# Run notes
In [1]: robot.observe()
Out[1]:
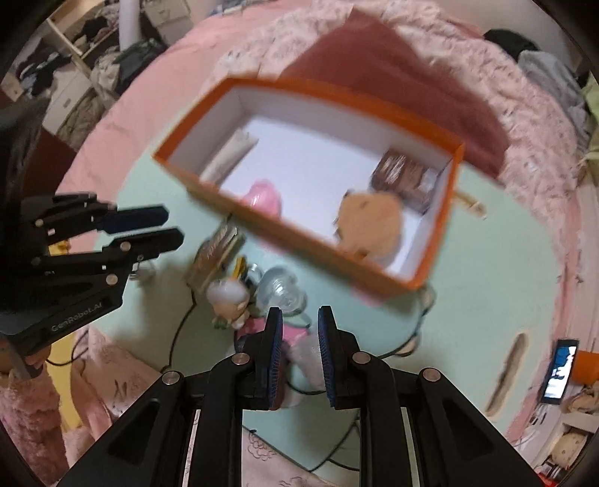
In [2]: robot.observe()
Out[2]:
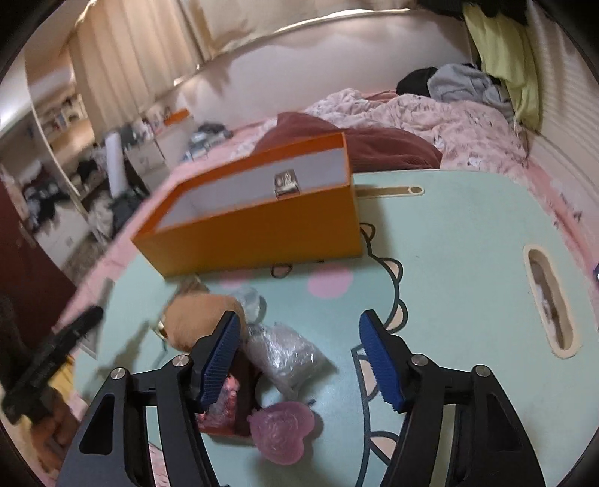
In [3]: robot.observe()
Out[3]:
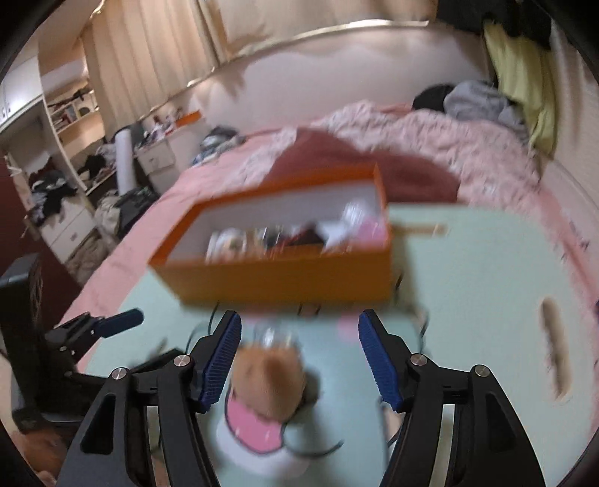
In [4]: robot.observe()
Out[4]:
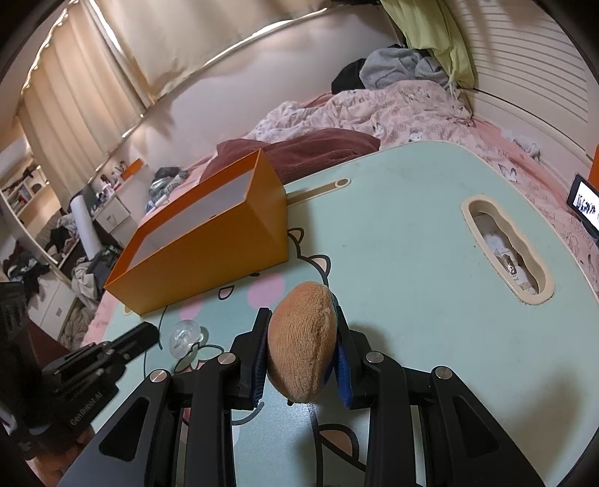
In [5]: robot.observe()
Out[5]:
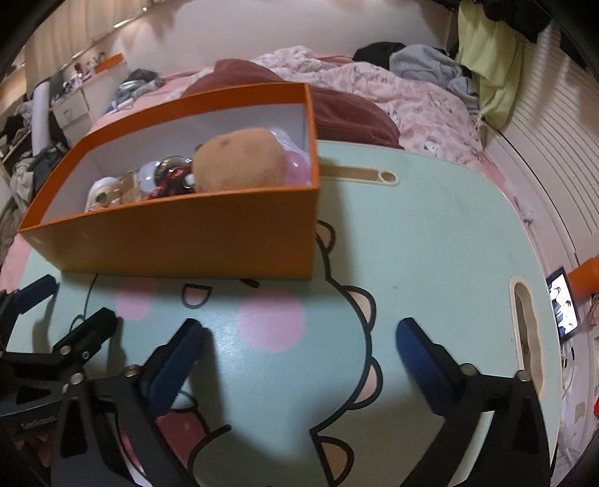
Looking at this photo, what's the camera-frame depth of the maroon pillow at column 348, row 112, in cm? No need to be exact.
roughly 23 cm
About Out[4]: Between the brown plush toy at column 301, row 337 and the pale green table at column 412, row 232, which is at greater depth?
the pale green table
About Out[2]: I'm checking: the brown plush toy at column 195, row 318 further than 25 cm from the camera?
no
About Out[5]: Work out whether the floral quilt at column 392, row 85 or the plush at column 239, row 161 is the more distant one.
the floral quilt
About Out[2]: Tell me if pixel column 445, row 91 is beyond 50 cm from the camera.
yes
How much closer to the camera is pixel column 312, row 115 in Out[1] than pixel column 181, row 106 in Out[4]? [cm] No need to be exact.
88 cm
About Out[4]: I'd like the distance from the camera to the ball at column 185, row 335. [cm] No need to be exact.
roughly 19 cm
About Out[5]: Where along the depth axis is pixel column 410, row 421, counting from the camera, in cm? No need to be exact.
roughly 9 cm
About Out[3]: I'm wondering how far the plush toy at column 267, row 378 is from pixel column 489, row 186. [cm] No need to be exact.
roughly 62 cm
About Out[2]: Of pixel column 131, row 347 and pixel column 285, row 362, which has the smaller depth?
pixel column 285, row 362
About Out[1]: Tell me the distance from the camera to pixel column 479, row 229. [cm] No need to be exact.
roughly 18 cm
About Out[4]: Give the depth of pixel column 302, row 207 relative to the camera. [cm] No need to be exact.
roughly 25 cm
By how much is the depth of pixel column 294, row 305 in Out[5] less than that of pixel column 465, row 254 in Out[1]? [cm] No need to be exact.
5 cm
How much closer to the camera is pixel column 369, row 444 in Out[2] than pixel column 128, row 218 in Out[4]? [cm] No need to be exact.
112 cm
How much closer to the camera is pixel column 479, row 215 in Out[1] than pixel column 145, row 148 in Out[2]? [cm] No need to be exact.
97 cm
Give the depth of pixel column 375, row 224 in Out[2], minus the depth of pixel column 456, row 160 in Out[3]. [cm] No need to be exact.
-32 cm
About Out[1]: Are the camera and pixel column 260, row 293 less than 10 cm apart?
no
